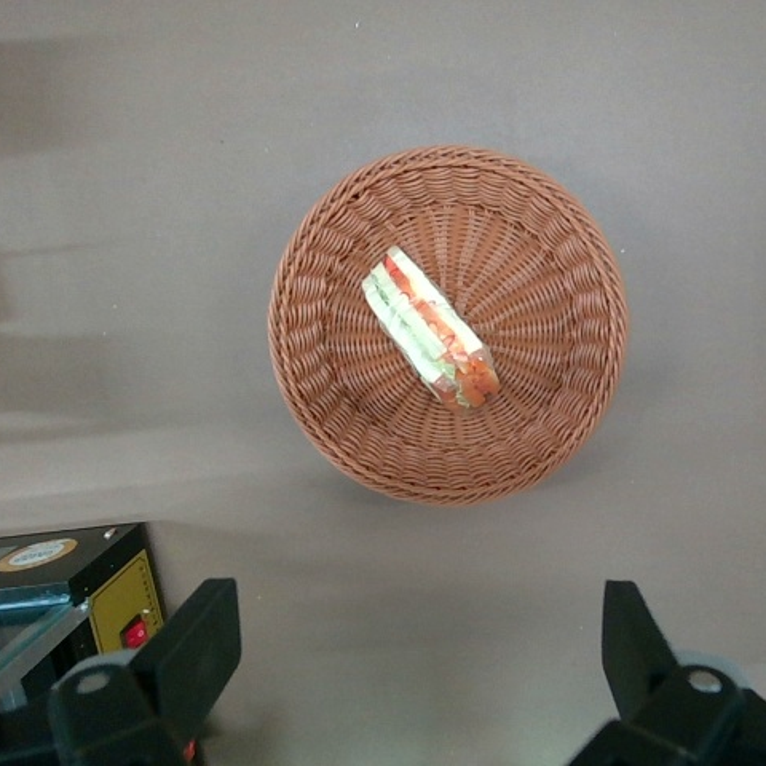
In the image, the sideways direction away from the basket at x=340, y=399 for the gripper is right.
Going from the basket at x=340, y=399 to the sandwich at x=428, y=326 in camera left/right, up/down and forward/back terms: 85 mm right, 56 mm up and 92 mm back.
